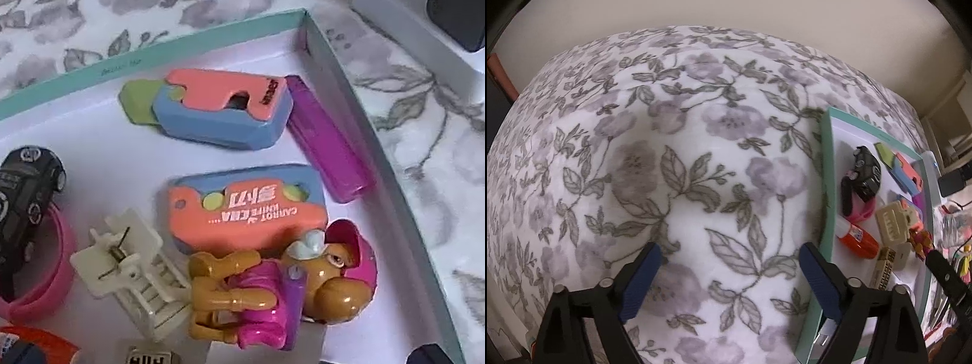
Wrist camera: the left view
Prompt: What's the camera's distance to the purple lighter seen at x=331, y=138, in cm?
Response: 21.0 cm

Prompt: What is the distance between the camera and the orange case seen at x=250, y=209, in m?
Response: 0.186 m

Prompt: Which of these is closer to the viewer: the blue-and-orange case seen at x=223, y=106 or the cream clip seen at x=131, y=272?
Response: the cream clip

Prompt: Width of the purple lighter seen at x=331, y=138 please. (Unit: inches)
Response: 0.9 in

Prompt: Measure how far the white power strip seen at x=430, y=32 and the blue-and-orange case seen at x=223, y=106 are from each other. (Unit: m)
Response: 0.132 m

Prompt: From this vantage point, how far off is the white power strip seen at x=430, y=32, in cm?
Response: 21.4 cm

